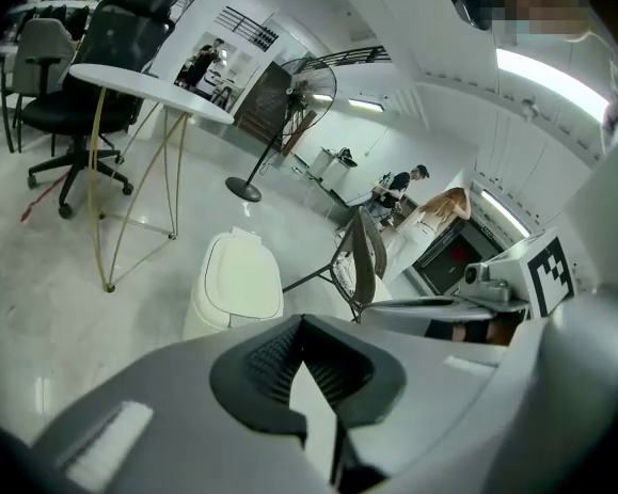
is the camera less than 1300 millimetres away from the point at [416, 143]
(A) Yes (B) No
(B)
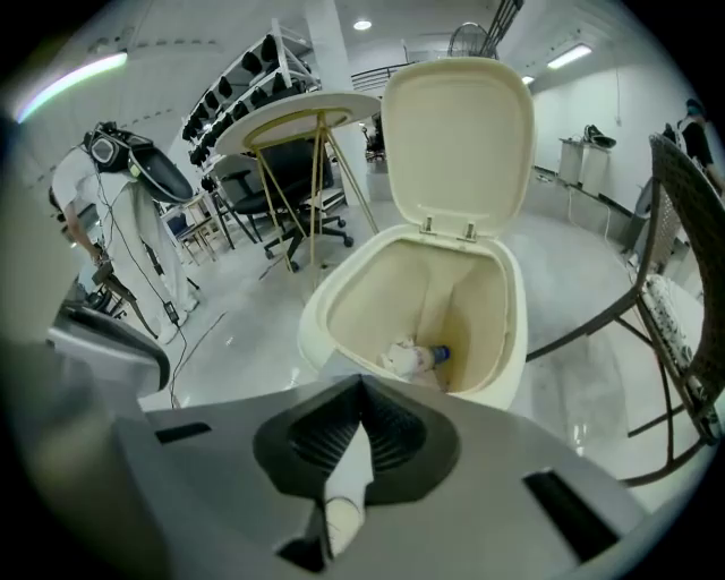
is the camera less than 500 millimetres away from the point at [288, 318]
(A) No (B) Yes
(A)
